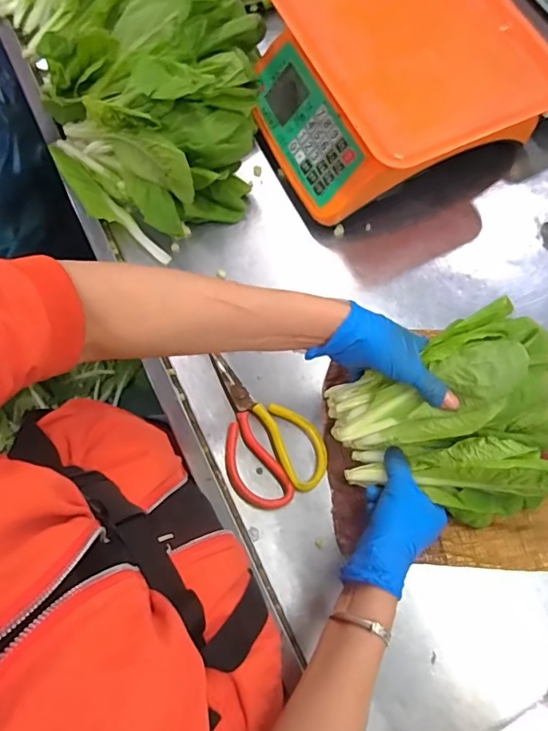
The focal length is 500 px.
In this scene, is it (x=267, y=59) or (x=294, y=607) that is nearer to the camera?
(x=294, y=607)

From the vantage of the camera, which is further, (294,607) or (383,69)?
(383,69)

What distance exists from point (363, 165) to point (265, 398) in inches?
10.64

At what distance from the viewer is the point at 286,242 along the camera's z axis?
0.611m

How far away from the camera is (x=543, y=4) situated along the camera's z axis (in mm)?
579

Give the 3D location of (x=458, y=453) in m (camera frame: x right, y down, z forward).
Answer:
(0.166, 0.080, 0.447)

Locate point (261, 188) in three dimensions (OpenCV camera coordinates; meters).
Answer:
(-0.015, -0.221, 0.633)

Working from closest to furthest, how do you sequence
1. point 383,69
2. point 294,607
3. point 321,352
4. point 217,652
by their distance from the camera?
1. point 217,652
2. point 321,352
3. point 294,607
4. point 383,69

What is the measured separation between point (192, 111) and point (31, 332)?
0.363m

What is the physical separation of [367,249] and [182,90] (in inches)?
10.28

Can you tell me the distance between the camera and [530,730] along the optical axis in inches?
16.66

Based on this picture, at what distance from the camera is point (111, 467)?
15.31 inches

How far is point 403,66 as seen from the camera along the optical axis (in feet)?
1.761

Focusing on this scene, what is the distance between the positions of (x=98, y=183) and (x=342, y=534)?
486mm

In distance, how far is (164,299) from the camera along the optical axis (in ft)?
1.143

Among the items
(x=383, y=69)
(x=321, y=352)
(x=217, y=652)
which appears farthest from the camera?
(x=383, y=69)

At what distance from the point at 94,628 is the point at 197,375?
0.336m

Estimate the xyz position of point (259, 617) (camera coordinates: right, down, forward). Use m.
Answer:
(-0.012, 0.198, 0.387)

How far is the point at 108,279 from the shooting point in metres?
0.338

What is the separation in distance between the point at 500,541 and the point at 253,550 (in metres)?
0.236

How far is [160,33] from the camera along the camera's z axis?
55.7cm

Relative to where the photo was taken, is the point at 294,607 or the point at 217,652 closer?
the point at 217,652

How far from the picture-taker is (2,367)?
0.884ft
